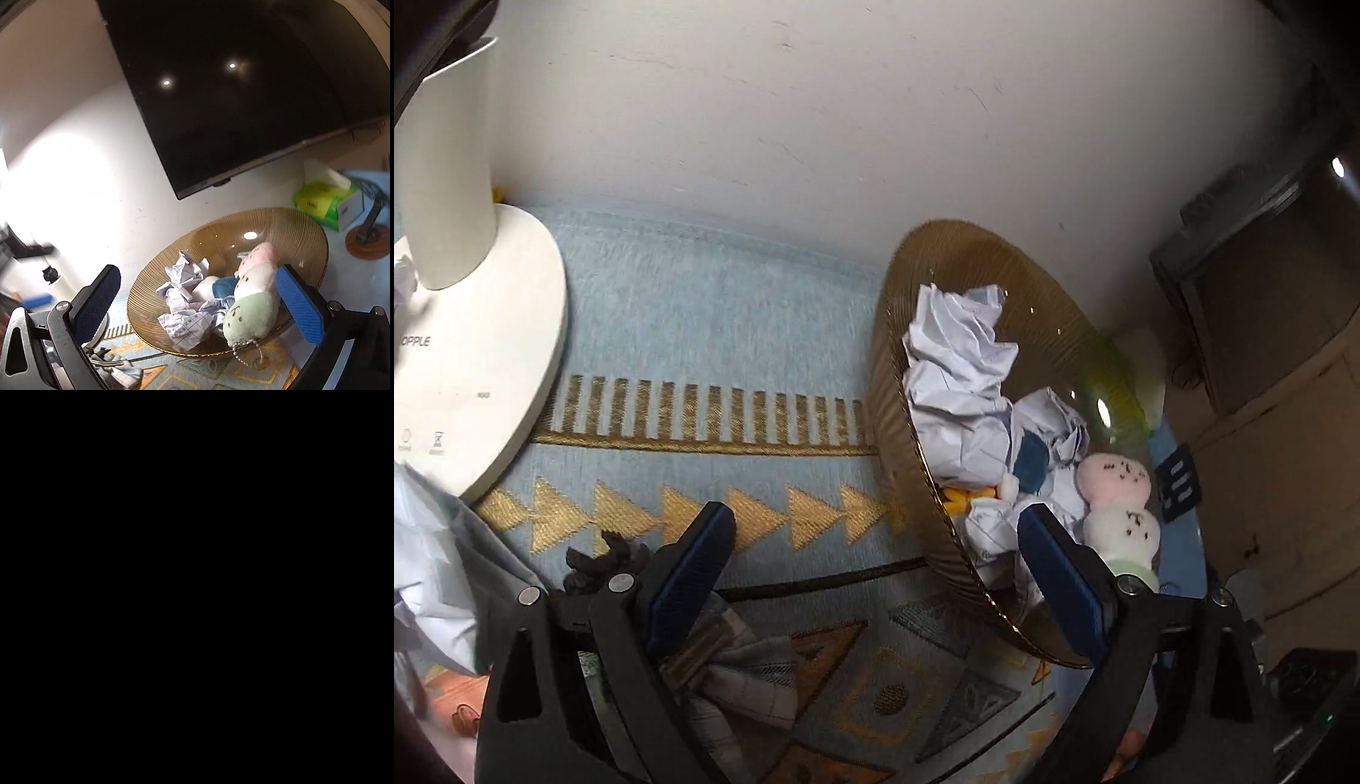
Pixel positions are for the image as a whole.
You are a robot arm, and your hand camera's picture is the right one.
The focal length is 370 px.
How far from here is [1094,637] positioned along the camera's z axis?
0.058 m

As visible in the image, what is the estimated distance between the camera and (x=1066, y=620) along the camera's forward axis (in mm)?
72

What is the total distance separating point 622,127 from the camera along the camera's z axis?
122 millimetres

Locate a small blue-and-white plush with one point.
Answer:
(1028, 462)

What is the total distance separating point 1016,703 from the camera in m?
0.202

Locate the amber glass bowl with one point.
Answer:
(896,387)

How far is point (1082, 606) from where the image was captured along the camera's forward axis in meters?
0.067

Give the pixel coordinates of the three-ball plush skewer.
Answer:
[1116, 484]

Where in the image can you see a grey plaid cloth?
(739, 670)
